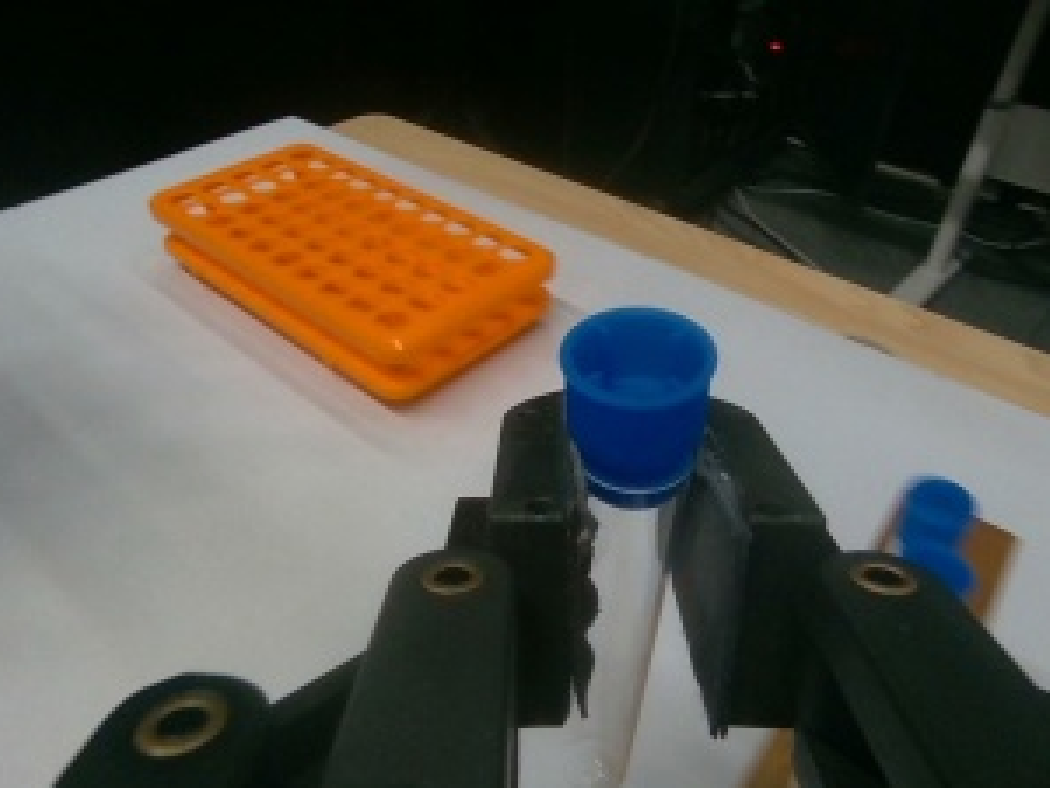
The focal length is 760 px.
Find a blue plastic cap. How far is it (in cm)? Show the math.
Location: (638, 358)
Edge pixels: (638, 309), (638, 502)
Span in pixels = 502 − 309 = 193 px
True span ≈ 2.0 cm
Depth = focal length × true span / span in pixels = 760 × 2.0 / 193 = 7.9 cm
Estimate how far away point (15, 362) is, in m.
0.42
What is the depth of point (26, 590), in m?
0.31
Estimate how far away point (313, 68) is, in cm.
141.8
